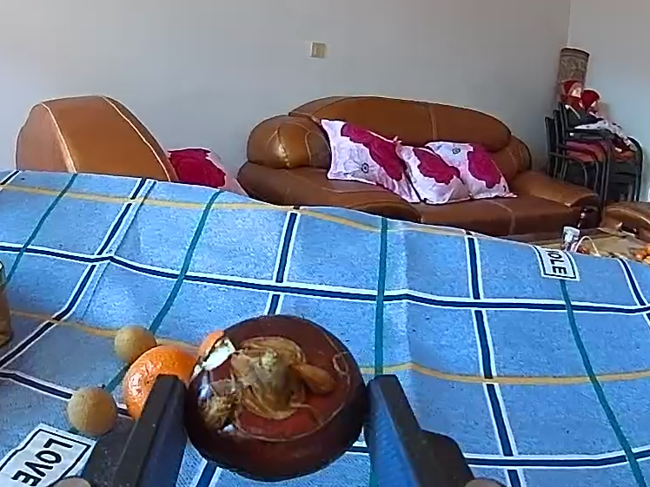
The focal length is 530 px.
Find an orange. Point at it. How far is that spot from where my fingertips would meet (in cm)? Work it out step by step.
Where the fingertips would meet: at (276, 398), depth ≈ 12.9 cm
Orange: at (162, 360), depth ≈ 25.9 cm
Ahead = object depth - fingertip depth = 25.9 - 12.9 = 13.0 cm
Right of the fingertips ≈ -5.6 cm
Down from the fingertips ≈ 1.8 cm
Distance = sqrt(ahead^2 + right^2 + down^2) = sqrt(13.0^2 + (-5.6)^2 + 1.8^2) = 14.3 cm
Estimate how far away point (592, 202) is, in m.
2.990
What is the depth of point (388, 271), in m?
0.408
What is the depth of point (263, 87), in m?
2.795
